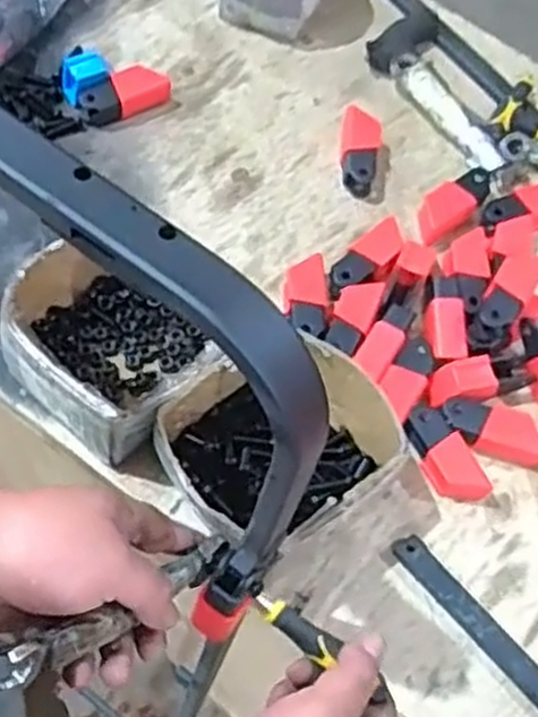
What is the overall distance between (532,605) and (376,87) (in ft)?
1.747

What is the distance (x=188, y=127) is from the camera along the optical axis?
2.840 feet

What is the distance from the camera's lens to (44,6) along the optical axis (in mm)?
907

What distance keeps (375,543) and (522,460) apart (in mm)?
149

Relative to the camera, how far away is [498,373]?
2.461 feet

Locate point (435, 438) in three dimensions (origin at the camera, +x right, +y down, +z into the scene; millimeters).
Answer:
(136, 67, 721)

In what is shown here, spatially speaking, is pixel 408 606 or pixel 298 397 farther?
pixel 408 606

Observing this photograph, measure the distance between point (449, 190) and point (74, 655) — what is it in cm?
59.2

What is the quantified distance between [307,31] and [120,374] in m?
0.441

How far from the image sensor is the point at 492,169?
0.873 meters

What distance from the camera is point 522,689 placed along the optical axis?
638mm

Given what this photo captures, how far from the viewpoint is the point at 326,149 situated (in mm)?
873

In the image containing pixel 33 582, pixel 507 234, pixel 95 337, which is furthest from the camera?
pixel 507 234

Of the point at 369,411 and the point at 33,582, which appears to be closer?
the point at 33,582

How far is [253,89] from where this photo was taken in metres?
0.898

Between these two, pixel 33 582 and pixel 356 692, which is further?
pixel 356 692

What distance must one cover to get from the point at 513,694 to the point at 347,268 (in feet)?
1.235

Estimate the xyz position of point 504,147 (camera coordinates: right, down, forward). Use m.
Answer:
(0.225, -0.200, 0.880)

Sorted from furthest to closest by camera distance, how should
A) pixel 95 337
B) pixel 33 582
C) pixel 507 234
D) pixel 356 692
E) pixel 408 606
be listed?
pixel 507 234, pixel 95 337, pixel 408 606, pixel 356 692, pixel 33 582

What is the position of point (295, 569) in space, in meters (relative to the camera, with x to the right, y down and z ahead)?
(0.020, 0.163, 0.653)

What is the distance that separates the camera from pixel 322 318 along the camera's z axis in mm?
758

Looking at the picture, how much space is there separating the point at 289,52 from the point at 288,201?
188mm

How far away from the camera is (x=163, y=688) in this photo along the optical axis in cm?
131.3
